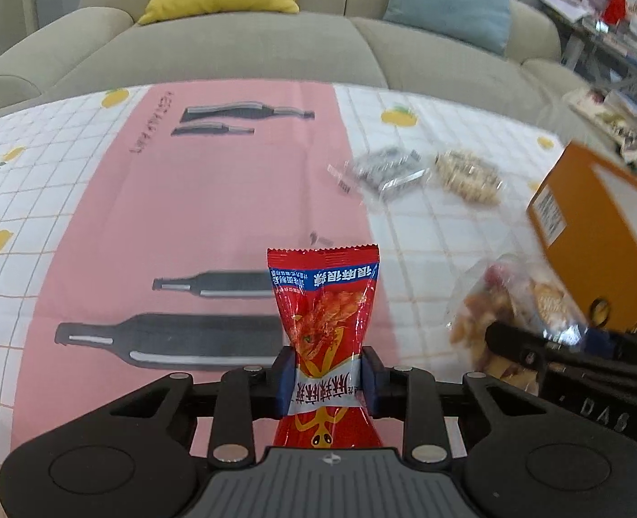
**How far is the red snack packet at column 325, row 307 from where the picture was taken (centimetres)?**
15.2 cm from the camera.

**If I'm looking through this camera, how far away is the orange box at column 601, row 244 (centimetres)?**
Close to 22.8 cm.

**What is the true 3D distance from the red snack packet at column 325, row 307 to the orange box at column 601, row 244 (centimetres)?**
Roughly 26.9 cm.

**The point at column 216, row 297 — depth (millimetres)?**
240 mm from the camera.

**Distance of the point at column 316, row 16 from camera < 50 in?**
yes

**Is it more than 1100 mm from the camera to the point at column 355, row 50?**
no

